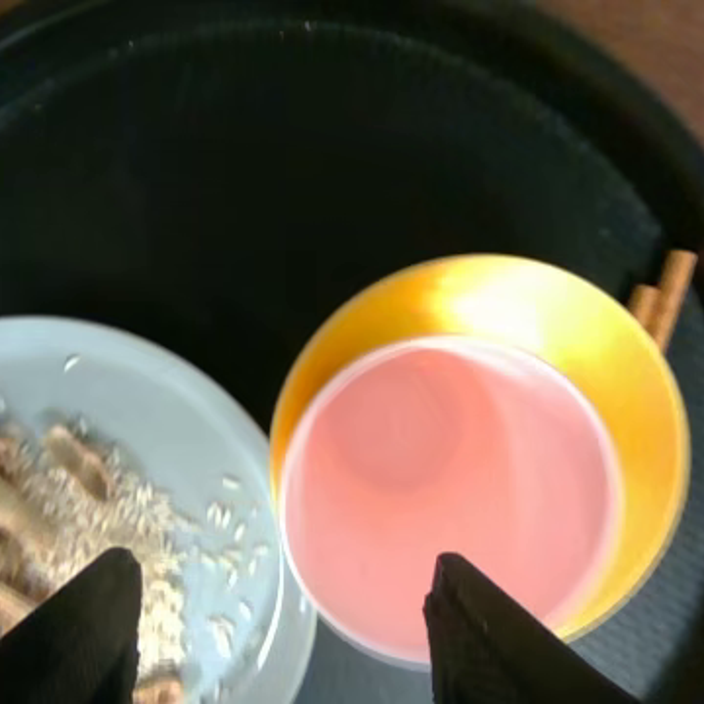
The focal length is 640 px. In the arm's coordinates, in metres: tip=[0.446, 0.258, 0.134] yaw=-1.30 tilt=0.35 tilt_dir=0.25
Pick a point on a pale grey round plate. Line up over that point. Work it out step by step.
Pale grey round plate: pixel (44, 368)
Where the gripper would land: (279, 449)
Offset right in the picture ~ -0.084 m
Offset up in the picture ~ 0.018 m
Picture right, in the arm's axes = (cos(yaw), sin(yaw)) = (cos(-1.30), sin(-1.30)) = (0.267, -0.964)
Picture up, in the arm's axes = (-sin(yaw), cos(yaw)) = (0.964, 0.267)
Move = offset right * picture right + offset up * picture up = -0.084 * (0.267, -0.964) + 0.018 * (0.964, 0.267) = (-0.005, 0.086) m
New position = tip + move = (0.446, 0.258) + (-0.005, 0.086) = (0.441, 0.344) m
Length of the move = sqrt((-0.005)**2 + 0.086**2) = 0.086 m
Lined up before moving (within 0.02 m)? 0.086 >= 0.02, so no
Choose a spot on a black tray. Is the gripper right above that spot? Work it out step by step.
Black tray: pixel (161, 169)
Where the gripper would land: (279, 449)
Offset right in the picture ~ -0.043 m
Offset up in the picture ~ 0.089 m
Picture right, in the arm's axes = (cos(yaw), sin(yaw)) = (cos(-1.30), sin(-1.30)) = (0.267, -0.964)
Picture up, in the arm's axes = (-sin(yaw), cos(yaw)) = (0.964, 0.267)
Move = offset right * picture right + offset up * picture up = -0.043 * (0.267, -0.964) + 0.089 * (0.964, 0.267) = (0.074, 0.065) m
New position = tip + move = (0.446, 0.258) + (0.074, 0.065) = (0.520, 0.323) m
Length of the move = sqrt(0.074**2 + 0.065**2) = 0.098 m
Lined up (within 0.02 m)? 0.098 >= 0.02, so no
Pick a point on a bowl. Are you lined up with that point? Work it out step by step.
Bowl: pixel (501, 300)
Where the gripper would land: (279, 449)
Offset right in the picture ~ 0.063 m
Offset up in the picture ~ 0.043 m
Picture right, in the arm's axes = (cos(yaw), sin(yaw)) = (cos(-1.30), sin(-1.30)) = (0.267, -0.964)
Picture up, in the arm's axes = (-sin(yaw), cos(yaw)) = (0.964, 0.267)
Move = offset right * picture right + offset up * picture up = 0.063 * (0.267, -0.964) + 0.043 * (0.964, 0.267) = (0.058, -0.049) m
New position = tip + move = (0.446, 0.258) + (0.058, -0.049) = (0.504, 0.209) m
Length of the move = sqrt(0.058**2 + (-0.049)**2) = 0.076 m
Lined up (within 0.02 m)? 0.076 >= 0.02, so no
